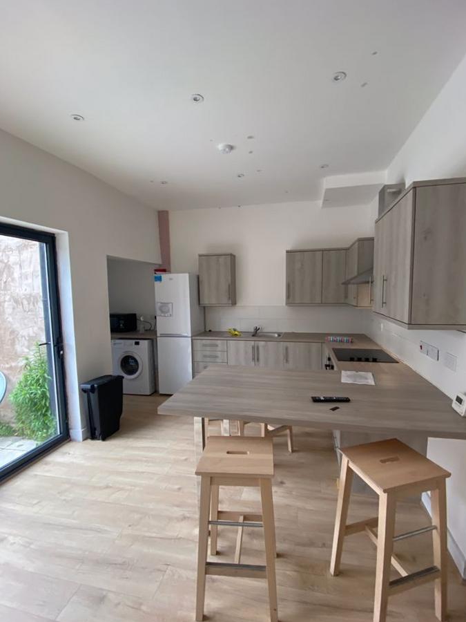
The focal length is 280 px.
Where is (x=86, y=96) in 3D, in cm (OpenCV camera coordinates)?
(-95, -140, 191)

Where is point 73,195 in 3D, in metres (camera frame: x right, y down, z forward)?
(-1.63, -1.18, 2.96)

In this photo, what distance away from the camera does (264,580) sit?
4.99 ft

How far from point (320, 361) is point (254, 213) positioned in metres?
2.50

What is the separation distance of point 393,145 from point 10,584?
13.8 ft

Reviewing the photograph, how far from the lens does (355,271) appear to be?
132 inches

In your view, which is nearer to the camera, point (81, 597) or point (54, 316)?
point (81, 597)

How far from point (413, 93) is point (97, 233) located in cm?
317

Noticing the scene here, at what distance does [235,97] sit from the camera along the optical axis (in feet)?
6.33

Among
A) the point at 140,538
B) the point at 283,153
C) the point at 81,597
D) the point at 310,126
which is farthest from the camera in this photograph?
the point at 283,153

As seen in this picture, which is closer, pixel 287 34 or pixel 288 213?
pixel 287 34

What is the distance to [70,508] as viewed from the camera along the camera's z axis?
2076 mm

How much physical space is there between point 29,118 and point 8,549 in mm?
2949

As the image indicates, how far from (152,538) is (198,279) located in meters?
3.36

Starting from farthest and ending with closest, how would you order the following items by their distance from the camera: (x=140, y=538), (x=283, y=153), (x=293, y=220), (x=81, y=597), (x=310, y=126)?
(x=293, y=220) > (x=283, y=153) > (x=310, y=126) > (x=140, y=538) > (x=81, y=597)

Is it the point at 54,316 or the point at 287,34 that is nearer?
the point at 287,34

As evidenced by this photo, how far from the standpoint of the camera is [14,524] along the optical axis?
1952 mm

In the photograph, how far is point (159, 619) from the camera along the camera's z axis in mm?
1314

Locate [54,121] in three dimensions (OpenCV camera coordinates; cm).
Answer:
(-134, -142, 219)

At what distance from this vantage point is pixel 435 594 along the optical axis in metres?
1.27

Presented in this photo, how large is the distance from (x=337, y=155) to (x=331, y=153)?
8 centimetres

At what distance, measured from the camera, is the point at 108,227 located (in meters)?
3.49

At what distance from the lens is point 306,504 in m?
2.01
